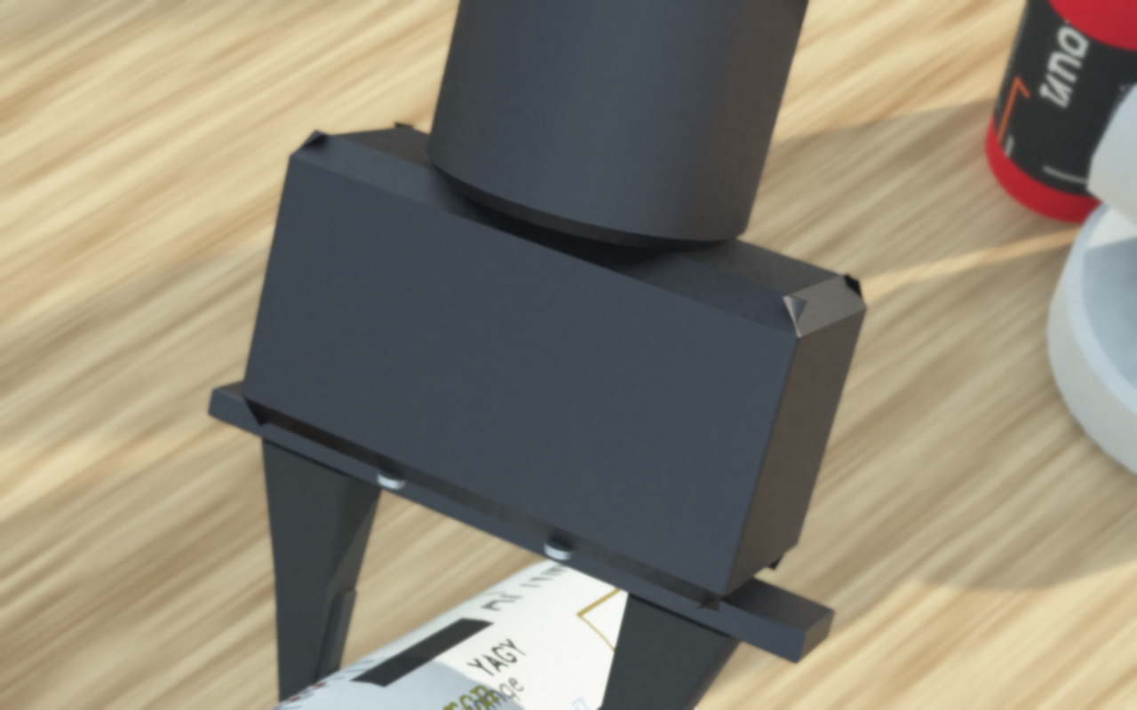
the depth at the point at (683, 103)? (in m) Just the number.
0.316
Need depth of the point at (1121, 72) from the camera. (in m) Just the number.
0.612
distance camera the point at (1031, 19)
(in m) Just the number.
0.629
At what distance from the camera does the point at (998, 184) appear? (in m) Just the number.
0.687
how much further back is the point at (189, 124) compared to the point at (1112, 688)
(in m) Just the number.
0.106
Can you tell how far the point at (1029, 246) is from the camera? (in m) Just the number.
0.673
